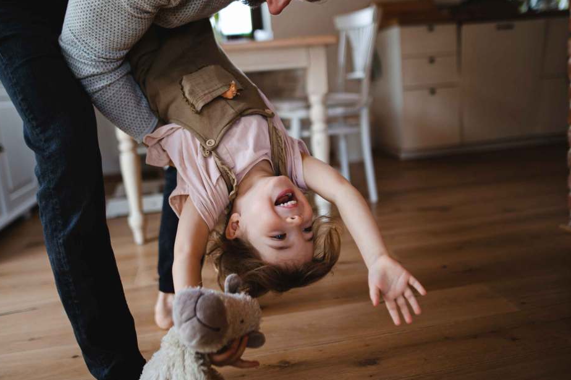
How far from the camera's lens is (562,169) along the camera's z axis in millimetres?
2752

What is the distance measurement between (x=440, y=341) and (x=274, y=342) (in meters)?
0.39

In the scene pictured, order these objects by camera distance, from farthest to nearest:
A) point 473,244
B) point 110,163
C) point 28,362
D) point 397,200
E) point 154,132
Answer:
point 110,163
point 397,200
point 473,244
point 28,362
point 154,132

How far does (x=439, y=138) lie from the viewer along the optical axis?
134 inches

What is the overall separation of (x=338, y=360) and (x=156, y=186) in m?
2.06

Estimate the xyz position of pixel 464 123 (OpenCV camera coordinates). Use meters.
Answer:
(1.26, -0.47, 3.41)

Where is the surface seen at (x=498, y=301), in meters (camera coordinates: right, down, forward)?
(0.56, 0.29, 1.29)

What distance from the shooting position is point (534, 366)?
1007 millimetres

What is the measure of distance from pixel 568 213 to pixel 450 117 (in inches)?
60.5

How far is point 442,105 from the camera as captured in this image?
11.0ft

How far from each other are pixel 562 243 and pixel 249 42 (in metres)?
1.41

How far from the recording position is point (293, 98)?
280 cm

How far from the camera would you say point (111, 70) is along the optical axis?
2.90 ft

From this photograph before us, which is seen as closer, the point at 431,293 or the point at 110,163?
the point at 431,293

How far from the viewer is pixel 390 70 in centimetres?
337

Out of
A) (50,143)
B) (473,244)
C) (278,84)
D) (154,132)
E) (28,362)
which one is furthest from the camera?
(278,84)

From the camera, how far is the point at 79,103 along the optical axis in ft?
2.71

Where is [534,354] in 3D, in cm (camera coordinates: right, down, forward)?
(53, 35, 105)

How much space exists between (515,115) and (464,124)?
40 centimetres

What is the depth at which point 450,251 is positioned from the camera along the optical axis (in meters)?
1.69

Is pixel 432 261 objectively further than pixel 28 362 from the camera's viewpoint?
Yes

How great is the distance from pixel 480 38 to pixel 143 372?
3.21 meters

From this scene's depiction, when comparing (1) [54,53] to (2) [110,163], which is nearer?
(1) [54,53]
